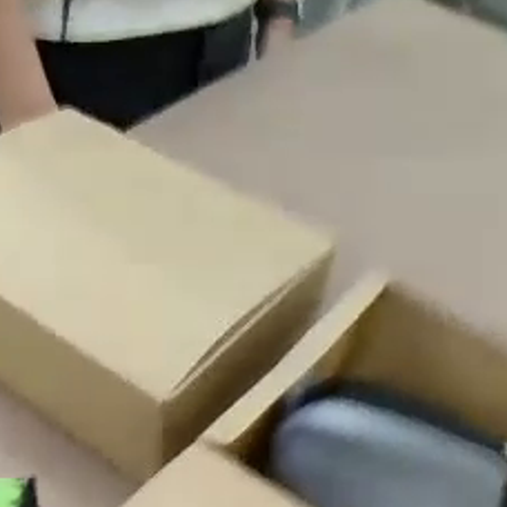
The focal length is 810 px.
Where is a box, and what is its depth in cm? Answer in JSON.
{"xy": [103, 276], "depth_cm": 45.4}
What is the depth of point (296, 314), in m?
0.509
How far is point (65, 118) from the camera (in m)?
0.580
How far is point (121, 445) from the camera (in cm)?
44.6
